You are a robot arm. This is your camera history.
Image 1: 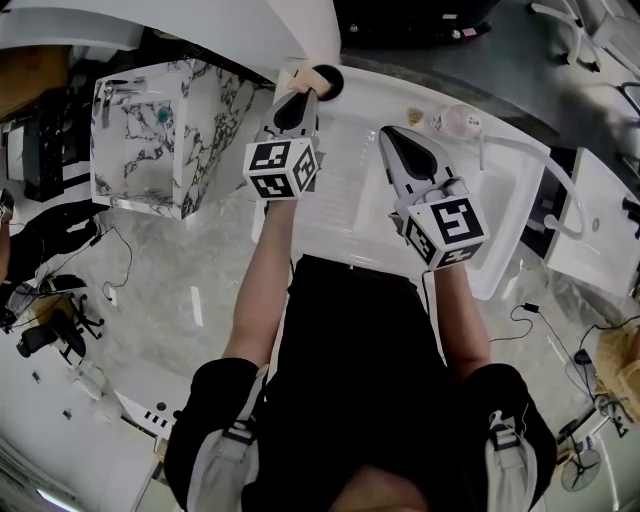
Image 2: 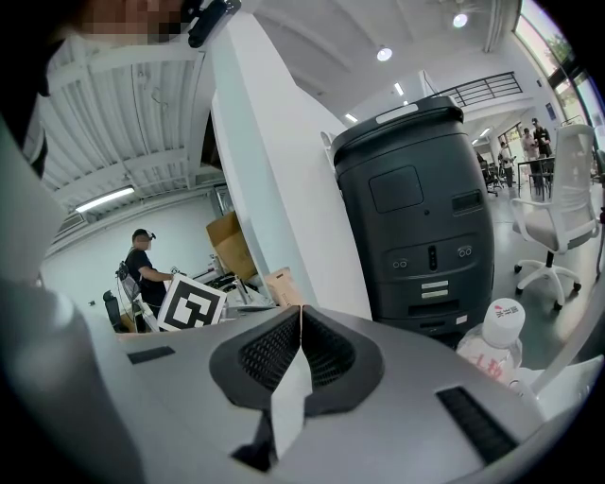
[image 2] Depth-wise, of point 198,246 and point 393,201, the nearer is point 393,201.
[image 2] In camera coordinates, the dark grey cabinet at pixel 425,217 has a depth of 37.4 centimetres.
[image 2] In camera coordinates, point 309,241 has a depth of 34.8 centimetres.
